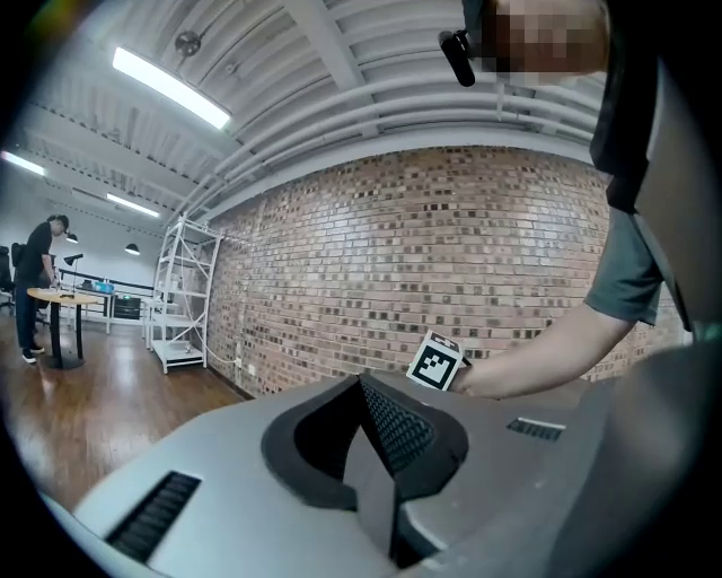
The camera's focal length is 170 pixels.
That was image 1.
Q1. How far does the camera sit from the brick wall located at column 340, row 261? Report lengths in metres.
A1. 1.23 m

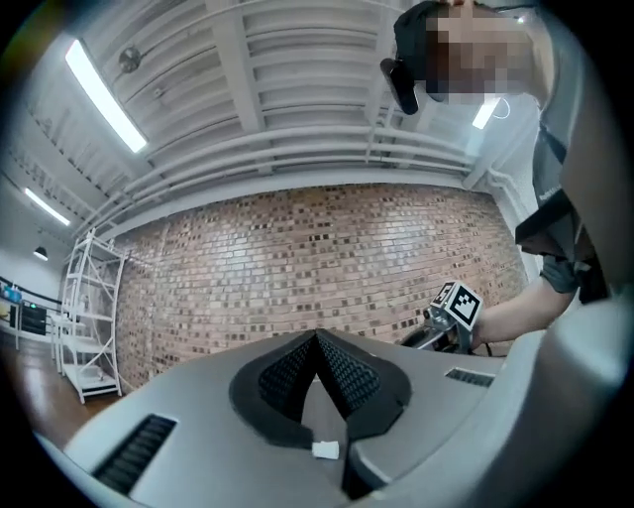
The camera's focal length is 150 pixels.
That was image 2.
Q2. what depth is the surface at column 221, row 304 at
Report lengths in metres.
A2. 1.06 m

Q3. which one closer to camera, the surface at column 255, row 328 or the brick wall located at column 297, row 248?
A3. the surface at column 255, row 328

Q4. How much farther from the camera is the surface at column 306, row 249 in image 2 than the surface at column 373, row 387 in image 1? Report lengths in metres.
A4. 1.13 m

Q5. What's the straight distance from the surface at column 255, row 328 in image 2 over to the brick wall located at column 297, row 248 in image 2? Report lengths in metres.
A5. 0.71 m

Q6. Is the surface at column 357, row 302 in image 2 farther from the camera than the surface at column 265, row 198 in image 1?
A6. no

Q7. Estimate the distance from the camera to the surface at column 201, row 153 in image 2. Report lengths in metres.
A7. 1.07 m

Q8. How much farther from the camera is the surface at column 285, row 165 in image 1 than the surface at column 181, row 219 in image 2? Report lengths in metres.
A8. 0.34 m

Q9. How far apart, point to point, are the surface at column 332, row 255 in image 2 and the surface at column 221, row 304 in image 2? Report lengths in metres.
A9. 0.99 m

